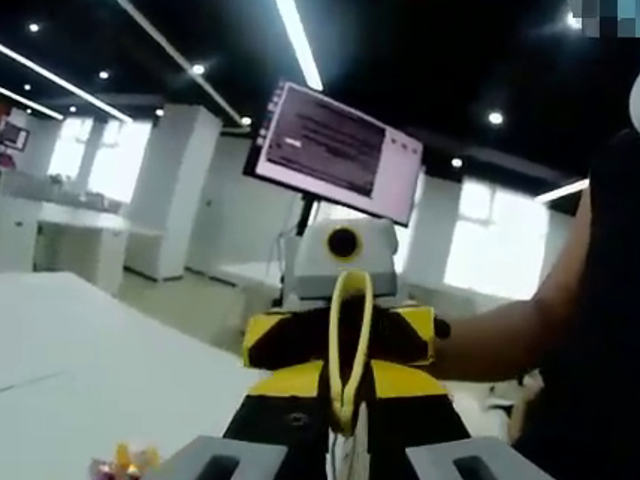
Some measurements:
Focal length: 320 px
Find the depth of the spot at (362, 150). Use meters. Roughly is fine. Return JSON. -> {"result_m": 1.02}
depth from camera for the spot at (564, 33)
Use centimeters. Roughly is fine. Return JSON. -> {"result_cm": 138}
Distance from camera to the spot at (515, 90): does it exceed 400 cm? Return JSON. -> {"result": false}
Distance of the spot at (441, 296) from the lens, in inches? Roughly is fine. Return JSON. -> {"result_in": 167}
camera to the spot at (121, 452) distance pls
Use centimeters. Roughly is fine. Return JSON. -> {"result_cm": 32}
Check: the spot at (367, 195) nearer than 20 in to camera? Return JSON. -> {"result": false}
